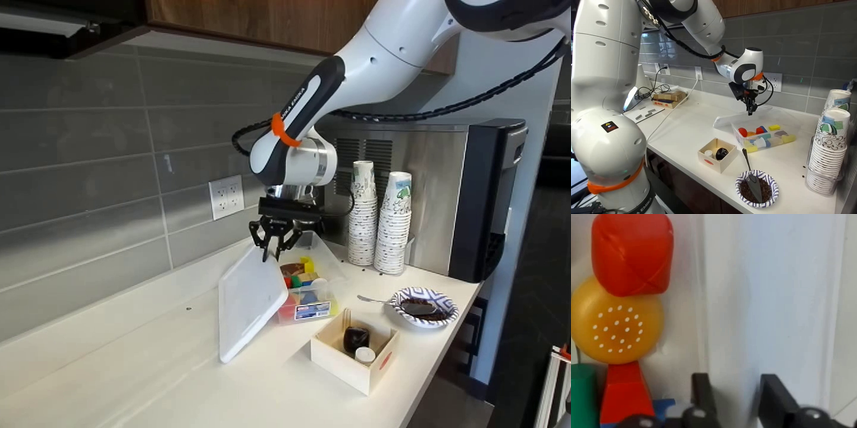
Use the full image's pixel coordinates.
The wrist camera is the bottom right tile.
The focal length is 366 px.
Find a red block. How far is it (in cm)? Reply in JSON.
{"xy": [632, 251], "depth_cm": 21.0}
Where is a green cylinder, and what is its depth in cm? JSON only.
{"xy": [578, 408], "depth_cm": 26.8}
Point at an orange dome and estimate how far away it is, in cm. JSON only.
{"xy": [617, 321], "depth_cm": 25.7}
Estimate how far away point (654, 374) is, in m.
0.306
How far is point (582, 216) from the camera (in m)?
0.250
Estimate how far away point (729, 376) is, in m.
0.158
